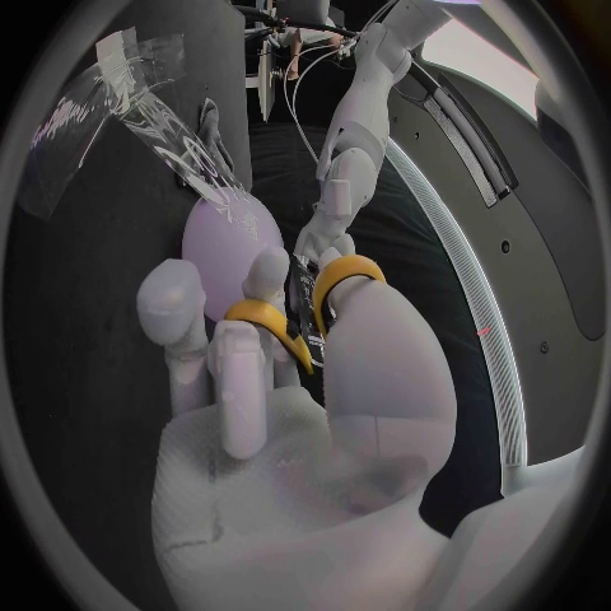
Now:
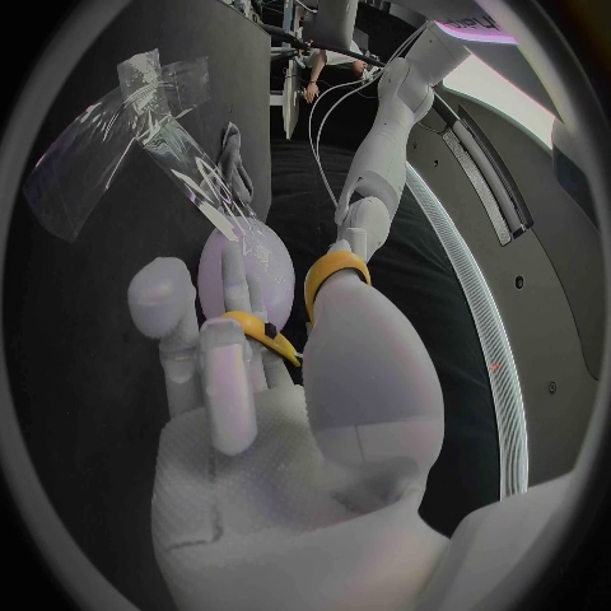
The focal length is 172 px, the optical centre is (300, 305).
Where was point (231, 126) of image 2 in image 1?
[208, 102]
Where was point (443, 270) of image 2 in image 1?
[429, 240]
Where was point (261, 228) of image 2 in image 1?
[247, 196]
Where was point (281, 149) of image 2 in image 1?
[259, 133]
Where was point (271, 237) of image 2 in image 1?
[257, 205]
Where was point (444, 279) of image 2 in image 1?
[430, 248]
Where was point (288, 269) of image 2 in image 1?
[276, 236]
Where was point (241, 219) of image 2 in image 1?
[226, 188]
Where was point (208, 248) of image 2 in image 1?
[191, 221]
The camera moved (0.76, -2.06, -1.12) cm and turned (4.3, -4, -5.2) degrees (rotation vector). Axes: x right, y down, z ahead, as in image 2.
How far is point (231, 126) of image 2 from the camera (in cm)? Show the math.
Match in image 1: (208, 102)
Lens distortion: too large to triangulate
Depth ≈ 23.8 cm
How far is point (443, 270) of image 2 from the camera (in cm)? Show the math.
Match in image 1: (429, 240)
Lens distortion: too large to triangulate
Depth ≈ 123.6 cm
